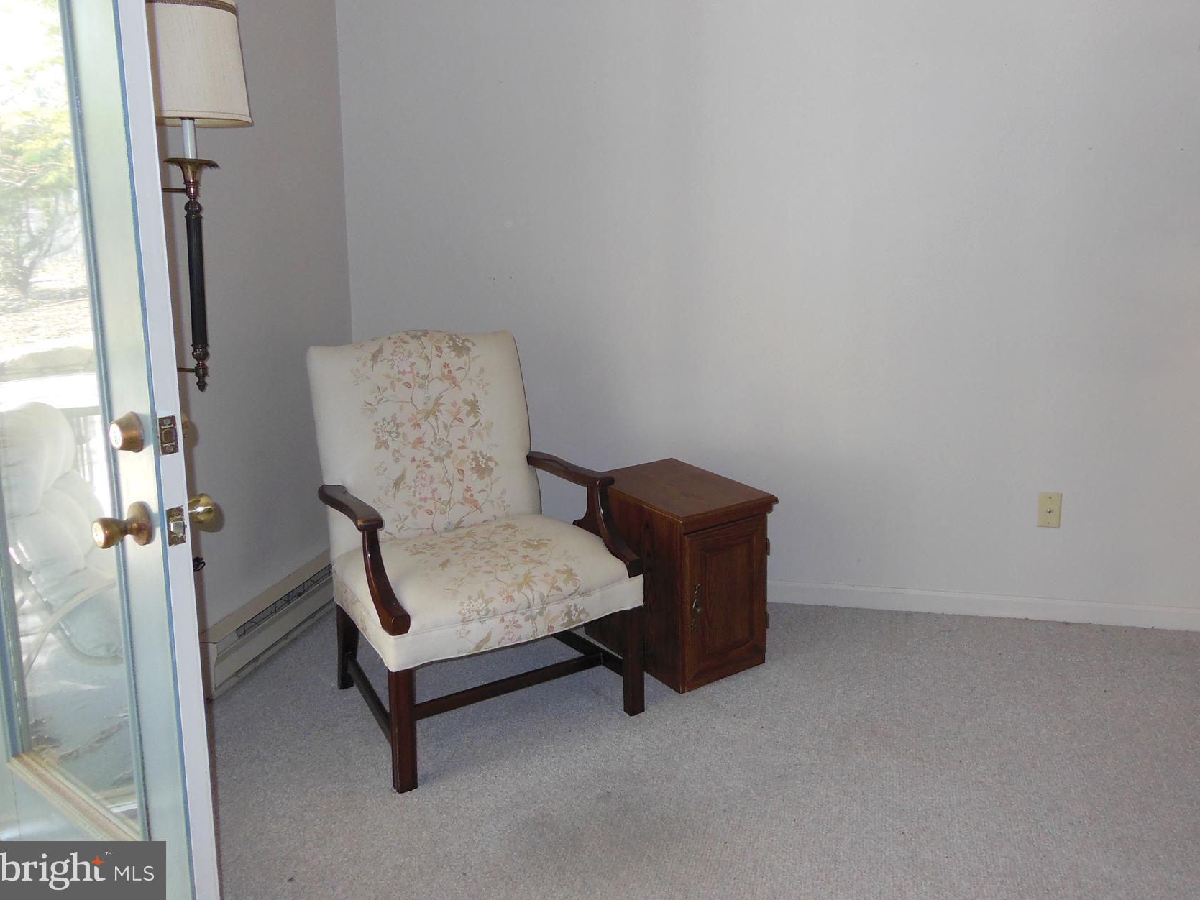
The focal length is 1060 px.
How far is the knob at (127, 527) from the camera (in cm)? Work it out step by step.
Edge pixels: (92, 526), (154, 526)
Physical size ≈ 9.5 cm
Apparent size = 154 − 92 = 62 px
Depth = focal length × physical size ÷ apparent size = 1060 × 9.5 ÷ 62 = 162.4 cm
